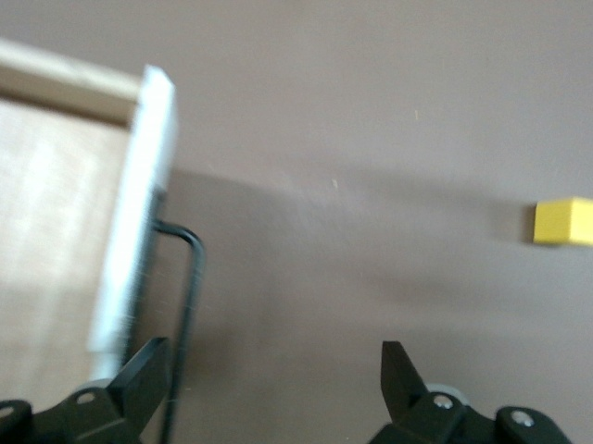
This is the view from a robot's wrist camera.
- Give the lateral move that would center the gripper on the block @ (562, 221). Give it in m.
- right 0.322 m
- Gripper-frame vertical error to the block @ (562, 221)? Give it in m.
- up 0.045 m
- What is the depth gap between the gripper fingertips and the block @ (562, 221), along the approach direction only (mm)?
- 263 mm
